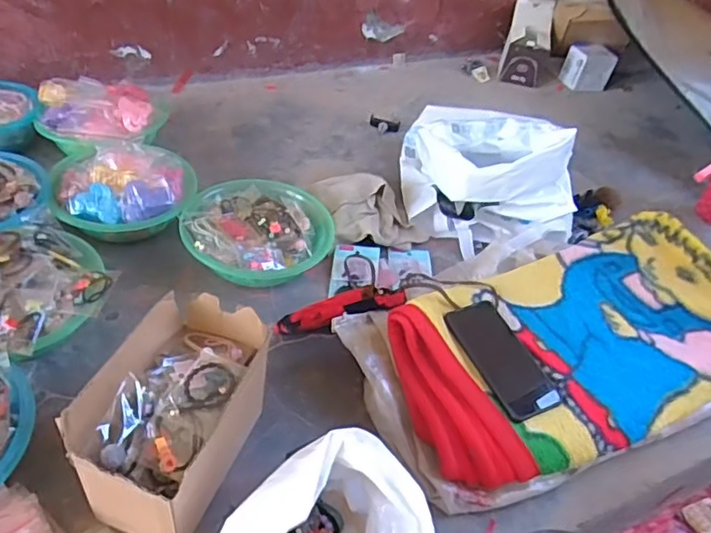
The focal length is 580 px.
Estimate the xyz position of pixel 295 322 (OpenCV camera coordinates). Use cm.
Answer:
(-8.0, 7.5, 76.8)

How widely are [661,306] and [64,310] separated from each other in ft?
2.75

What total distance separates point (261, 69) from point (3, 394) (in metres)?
1.07

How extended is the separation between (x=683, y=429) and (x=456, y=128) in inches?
25.40

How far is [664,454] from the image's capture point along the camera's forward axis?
0.82 m

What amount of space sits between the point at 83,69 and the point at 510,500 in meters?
1.18

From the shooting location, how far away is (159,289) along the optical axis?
2.852 feet

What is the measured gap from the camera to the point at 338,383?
0.81 meters

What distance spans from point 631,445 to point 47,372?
76.1 cm

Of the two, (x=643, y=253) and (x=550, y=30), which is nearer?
(x=643, y=253)

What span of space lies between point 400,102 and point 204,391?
107.1 cm

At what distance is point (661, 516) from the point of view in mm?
953

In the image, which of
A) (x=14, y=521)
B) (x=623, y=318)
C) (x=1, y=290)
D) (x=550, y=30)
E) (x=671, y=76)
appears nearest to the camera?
(x=14, y=521)

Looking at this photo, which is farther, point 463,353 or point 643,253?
point 643,253

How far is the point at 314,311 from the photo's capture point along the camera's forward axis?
2.572 feet

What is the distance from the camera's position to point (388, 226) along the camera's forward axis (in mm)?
1042

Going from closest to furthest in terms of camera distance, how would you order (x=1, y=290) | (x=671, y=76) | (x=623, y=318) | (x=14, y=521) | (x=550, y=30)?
1. (x=14, y=521)
2. (x=1, y=290)
3. (x=623, y=318)
4. (x=671, y=76)
5. (x=550, y=30)

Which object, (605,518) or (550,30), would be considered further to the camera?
(550,30)

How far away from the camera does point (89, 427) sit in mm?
524

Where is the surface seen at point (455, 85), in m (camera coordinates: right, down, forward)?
(0.272, -0.495, 1.608)

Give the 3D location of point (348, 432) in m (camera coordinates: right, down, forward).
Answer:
(-0.007, 0.170, 0.594)

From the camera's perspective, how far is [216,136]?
1210 millimetres

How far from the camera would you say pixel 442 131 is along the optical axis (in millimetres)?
1106
